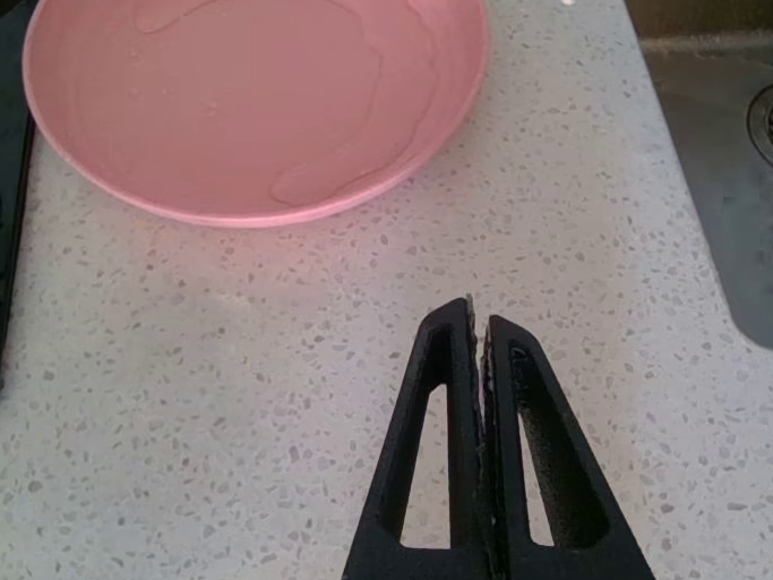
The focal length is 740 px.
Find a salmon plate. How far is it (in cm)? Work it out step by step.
Position in the image: (256, 74)
Opposite edges: (24, 85), (481, 85)
Size in the image = 481 − 24 = 457 px
Actual size ≈ 19.6 cm
Distance = focal length × actual size ÷ size in the image = 740 × 19.6 ÷ 457 = 31.7 cm
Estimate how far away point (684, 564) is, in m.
0.261
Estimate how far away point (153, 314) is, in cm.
30.1
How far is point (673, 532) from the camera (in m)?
0.266
